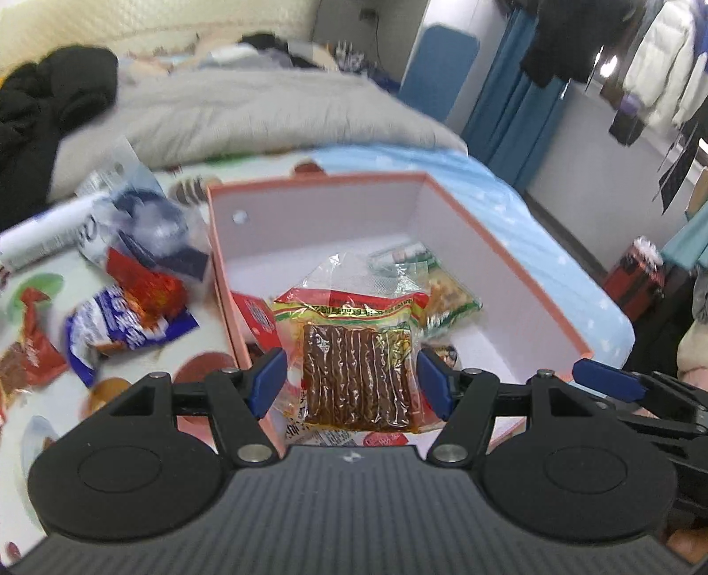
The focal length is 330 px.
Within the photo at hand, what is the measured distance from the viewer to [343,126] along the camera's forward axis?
0.666 m

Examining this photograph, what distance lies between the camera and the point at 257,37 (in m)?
1.113

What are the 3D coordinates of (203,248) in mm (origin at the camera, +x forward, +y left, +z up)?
(322, 157, 31)

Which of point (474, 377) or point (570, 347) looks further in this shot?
point (570, 347)

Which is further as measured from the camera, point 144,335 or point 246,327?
point 144,335

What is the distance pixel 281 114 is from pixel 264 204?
1.140ft

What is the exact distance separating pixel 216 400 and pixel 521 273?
344mm

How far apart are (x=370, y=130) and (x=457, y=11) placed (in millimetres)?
1401

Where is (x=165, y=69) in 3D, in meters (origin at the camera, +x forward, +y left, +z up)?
(0.817, 0.637, 0.707)

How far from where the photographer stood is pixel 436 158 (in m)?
0.747

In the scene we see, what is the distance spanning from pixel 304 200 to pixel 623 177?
1987 mm

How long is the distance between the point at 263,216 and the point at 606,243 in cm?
209.8

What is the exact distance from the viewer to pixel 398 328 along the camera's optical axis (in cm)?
15.6

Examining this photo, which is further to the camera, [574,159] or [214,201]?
[574,159]

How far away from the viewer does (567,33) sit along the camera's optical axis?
0.735 metres

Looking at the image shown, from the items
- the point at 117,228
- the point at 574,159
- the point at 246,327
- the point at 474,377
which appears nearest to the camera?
the point at 474,377

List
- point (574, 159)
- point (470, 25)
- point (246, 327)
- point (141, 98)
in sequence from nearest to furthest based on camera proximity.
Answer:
point (246, 327), point (141, 98), point (470, 25), point (574, 159)

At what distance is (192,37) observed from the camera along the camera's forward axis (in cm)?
117.1

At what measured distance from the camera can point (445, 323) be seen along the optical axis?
384mm

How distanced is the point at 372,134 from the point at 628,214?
1.751 meters

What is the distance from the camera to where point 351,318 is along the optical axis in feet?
0.518

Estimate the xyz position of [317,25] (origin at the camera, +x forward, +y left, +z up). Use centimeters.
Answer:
(145.6, 20.5, 142.1)

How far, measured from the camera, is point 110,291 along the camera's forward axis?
0.965 feet
